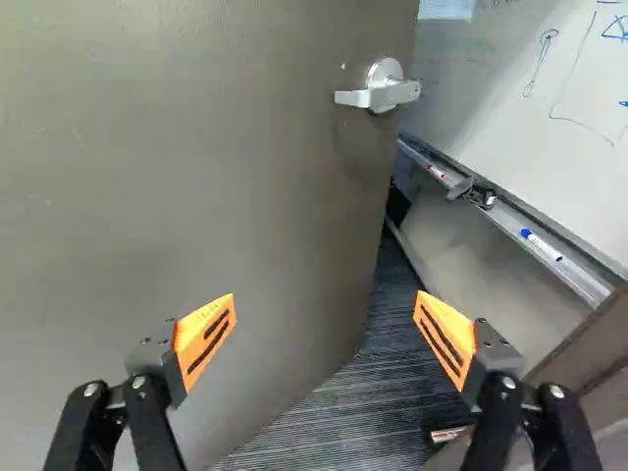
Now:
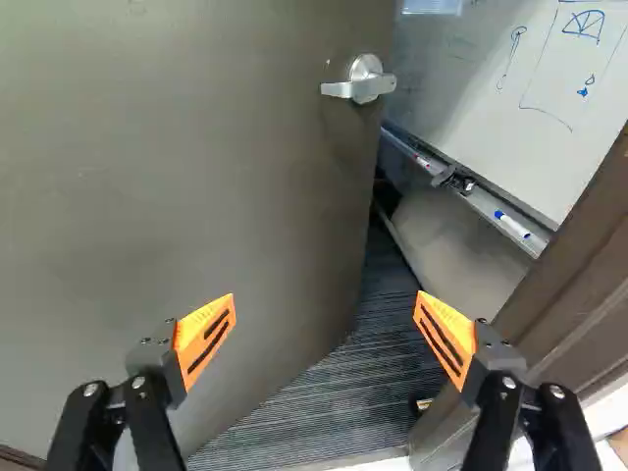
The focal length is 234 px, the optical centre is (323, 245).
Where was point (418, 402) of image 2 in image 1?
[433, 433]
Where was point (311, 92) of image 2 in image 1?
[323, 100]
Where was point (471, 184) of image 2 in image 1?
[492, 198]
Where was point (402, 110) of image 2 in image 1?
[412, 116]
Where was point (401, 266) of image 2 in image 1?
[410, 278]
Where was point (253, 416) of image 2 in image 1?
[254, 443]
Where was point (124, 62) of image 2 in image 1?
[99, 68]
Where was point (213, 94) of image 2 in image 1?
[210, 105]
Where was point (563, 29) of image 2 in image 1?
[603, 33]
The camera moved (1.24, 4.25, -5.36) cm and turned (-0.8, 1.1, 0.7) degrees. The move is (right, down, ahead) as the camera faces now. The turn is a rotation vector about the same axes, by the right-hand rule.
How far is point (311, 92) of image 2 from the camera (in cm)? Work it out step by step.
In image 1: (323, 100)
Lens distortion: small
Without the rotation = (323, 100) rotated by (0.8, -1.1, -0.7) degrees = (317, 95)
Parallax in x = 317 - 311 = 6 px, too small to triangulate
Depth by eye: about 39.8 cm
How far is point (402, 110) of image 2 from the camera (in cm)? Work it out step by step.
In image 1: (412, 116)
Lens distortion: small
Without the rotation = (412, 116) rotated by (0.8, -1.1, -0.7) degrees = (406, 112)
Parallax in x = 406 - 402 = 4 px, too small to triangulate
Depth by eye: about 125.7 cm
